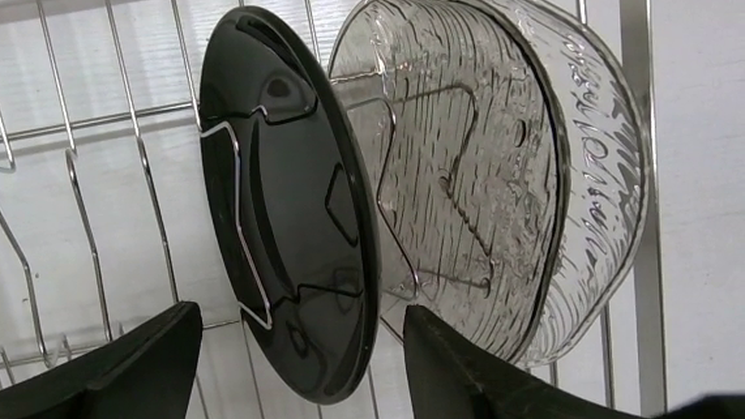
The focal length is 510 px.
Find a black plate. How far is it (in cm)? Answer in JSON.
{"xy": [308, 223], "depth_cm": 16.5}
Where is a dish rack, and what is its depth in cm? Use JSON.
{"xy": [61, 226], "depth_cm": 27.1}
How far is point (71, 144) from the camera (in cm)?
26.0
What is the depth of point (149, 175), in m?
0.27
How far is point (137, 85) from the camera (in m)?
0.26
